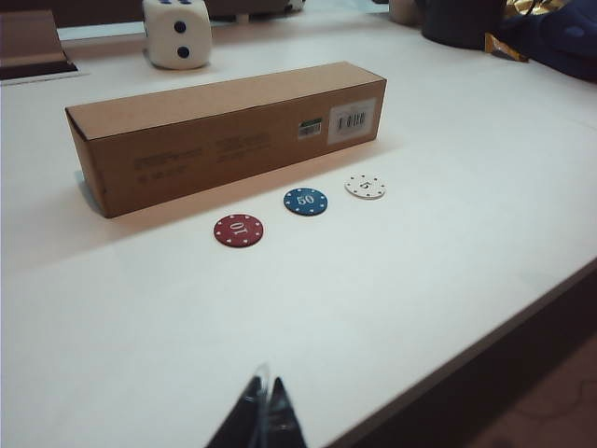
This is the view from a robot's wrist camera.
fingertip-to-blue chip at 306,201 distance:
28.3 cm
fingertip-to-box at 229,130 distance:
29.4 cm
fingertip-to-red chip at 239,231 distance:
24.4 cm
